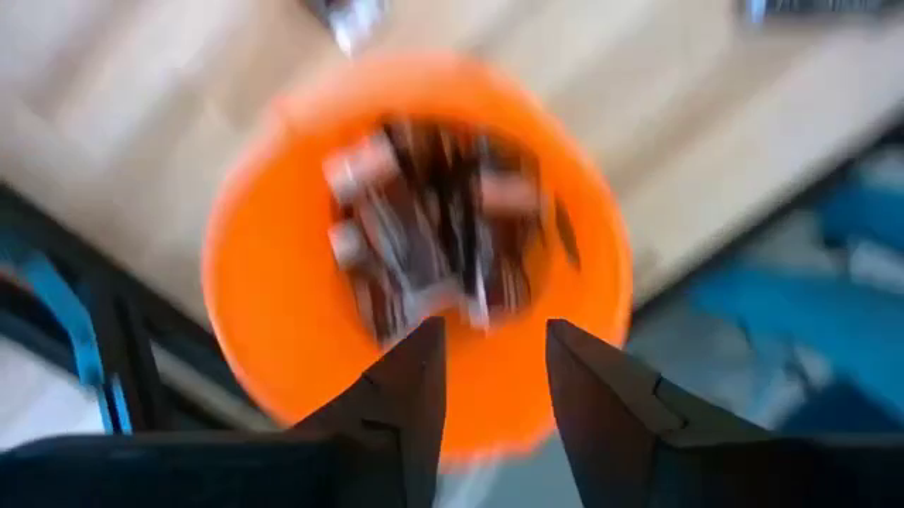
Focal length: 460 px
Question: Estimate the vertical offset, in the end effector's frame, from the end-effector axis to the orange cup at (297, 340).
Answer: Down 1.6 inches.

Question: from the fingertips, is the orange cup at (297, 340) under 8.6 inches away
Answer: Yes.

